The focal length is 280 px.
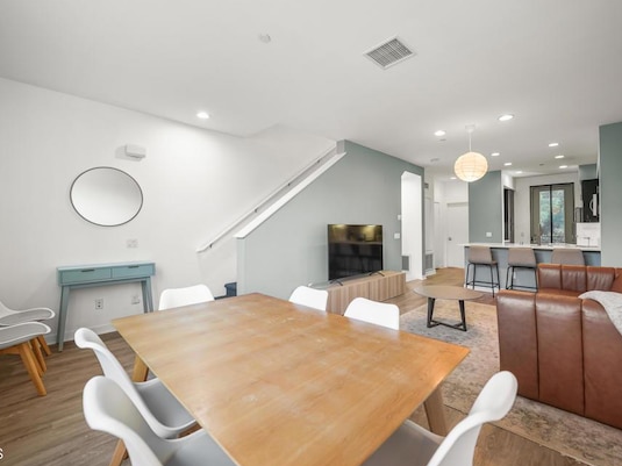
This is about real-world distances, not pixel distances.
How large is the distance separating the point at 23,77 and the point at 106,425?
153 inches

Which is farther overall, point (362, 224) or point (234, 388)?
point (362, 224)

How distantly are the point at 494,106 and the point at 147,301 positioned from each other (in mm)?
4960

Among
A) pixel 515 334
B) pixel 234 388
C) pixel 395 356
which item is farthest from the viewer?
pixel 515 334

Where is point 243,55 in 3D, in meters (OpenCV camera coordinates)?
(-0.57, -1.54, 2.48)

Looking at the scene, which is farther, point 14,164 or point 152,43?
point 14,164

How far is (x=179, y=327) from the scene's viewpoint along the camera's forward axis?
1.66 metres

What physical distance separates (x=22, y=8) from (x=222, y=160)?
8.58 feet

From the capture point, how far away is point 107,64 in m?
2.70

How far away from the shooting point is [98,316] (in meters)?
3.61

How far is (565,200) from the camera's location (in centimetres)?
745

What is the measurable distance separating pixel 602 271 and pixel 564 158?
3.94 meters

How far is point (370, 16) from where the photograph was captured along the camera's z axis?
1.97 meters

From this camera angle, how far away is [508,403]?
726 mm

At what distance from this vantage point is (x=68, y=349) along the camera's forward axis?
10.6 feet

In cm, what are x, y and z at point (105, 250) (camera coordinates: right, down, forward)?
(-251, 21, 364)

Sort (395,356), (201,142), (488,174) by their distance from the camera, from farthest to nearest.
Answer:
(488,174)
(201,142)
(395,356)

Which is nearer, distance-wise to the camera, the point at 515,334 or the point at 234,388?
the point at 234,388

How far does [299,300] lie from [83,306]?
2912 millimetres

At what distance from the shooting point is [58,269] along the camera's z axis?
10.6 ft

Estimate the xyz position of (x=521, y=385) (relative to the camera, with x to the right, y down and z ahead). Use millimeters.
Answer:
(1539, 1106, 2010)

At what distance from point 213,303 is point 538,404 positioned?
8.02ft

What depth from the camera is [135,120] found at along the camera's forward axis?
379 centimetres
